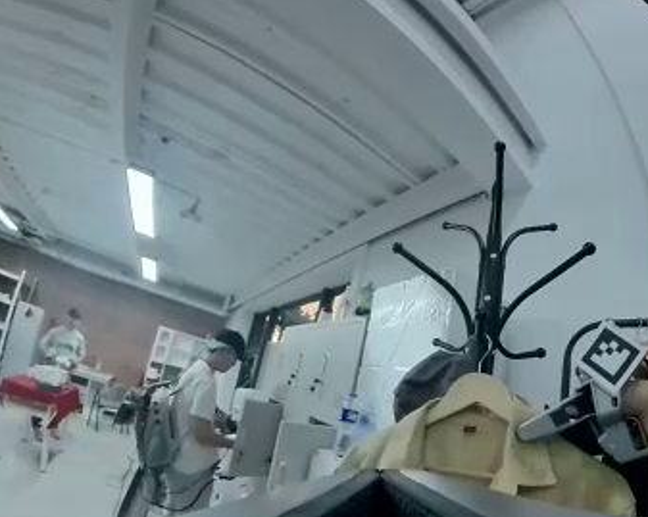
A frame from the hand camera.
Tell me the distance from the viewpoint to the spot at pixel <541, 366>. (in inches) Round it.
approximately 33 inches
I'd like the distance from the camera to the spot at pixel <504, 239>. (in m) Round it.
approximately 1.27 meters
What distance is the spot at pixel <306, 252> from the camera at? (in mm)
approximately 3223 millimeters
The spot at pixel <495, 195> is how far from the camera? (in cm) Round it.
approximately 53 centimeters
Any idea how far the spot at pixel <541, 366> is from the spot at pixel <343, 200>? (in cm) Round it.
approximately 185 centimeters
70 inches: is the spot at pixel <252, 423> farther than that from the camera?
no
